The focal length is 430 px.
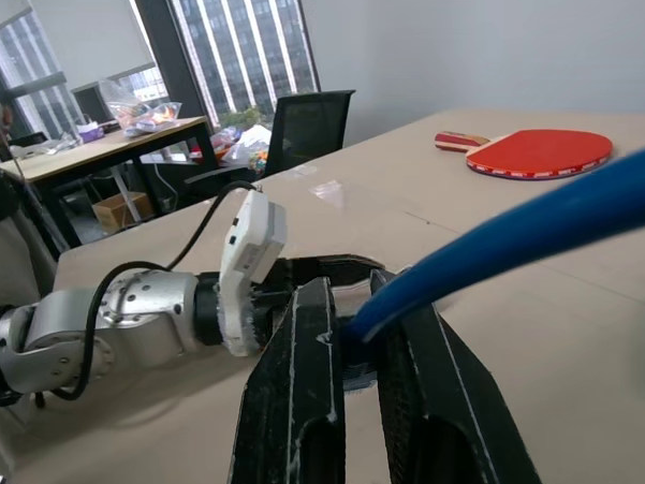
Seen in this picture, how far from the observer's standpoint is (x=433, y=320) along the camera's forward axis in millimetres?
73

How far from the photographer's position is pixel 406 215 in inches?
18.06

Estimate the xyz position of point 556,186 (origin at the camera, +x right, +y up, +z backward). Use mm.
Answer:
(238, 57, -434)

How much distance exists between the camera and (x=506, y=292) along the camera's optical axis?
0.982ft

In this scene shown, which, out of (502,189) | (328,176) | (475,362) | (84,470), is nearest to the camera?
(475,362)

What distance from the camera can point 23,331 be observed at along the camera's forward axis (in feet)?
0.880

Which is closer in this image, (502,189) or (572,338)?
(572,338)

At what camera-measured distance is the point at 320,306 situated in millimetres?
78

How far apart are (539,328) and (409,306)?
237 mm

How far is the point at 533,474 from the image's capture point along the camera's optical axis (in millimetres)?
54

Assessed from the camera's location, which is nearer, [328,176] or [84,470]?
[84,470]

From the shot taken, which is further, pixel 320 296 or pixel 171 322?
pixel 171 322

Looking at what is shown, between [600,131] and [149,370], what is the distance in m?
0.577

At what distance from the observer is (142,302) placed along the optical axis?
0.908 feet

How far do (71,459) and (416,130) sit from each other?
0.690m

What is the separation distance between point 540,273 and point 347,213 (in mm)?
241

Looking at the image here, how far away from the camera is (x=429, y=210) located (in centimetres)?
45.5

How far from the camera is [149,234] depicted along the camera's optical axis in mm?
659

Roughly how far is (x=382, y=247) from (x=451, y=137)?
29.5cm

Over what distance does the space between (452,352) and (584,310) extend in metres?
0.246

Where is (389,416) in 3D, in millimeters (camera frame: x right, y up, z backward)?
(11, -29, -71)

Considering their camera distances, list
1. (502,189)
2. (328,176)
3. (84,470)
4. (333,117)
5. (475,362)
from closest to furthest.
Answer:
(475,362)
(84,470)
(502,189)
(328,176)
(333,117)

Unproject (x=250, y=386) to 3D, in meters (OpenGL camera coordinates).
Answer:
(-0.011, -0.022, -0.064)
